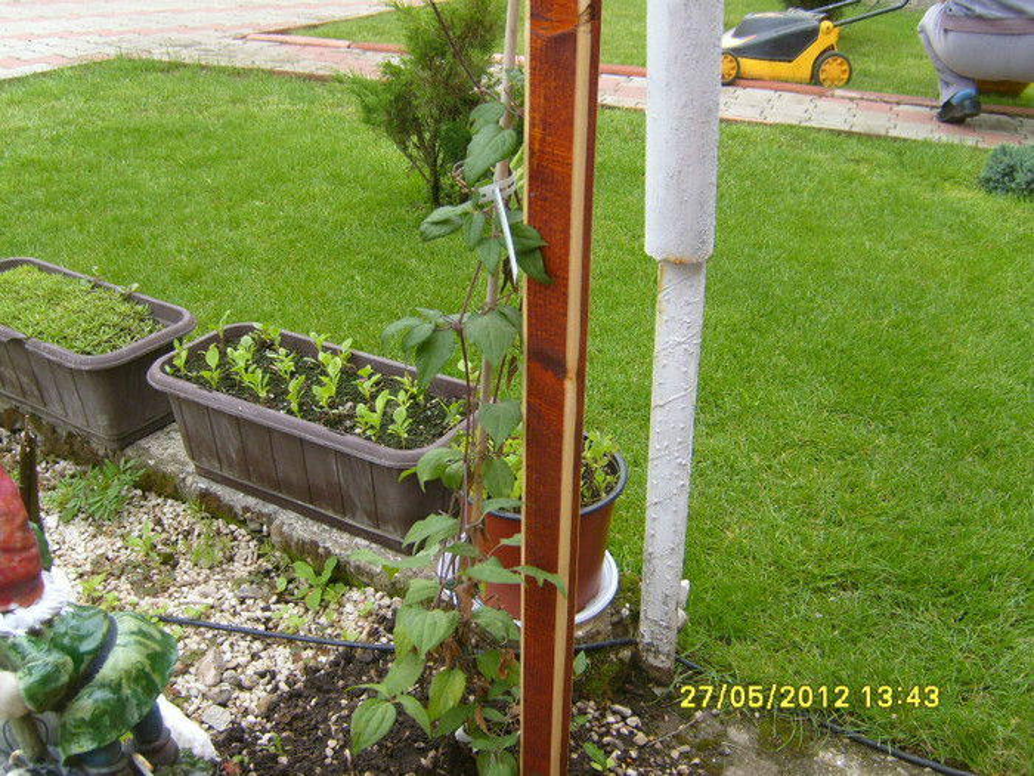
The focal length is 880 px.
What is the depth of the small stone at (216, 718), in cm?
214.3
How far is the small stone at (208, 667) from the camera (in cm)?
229.8
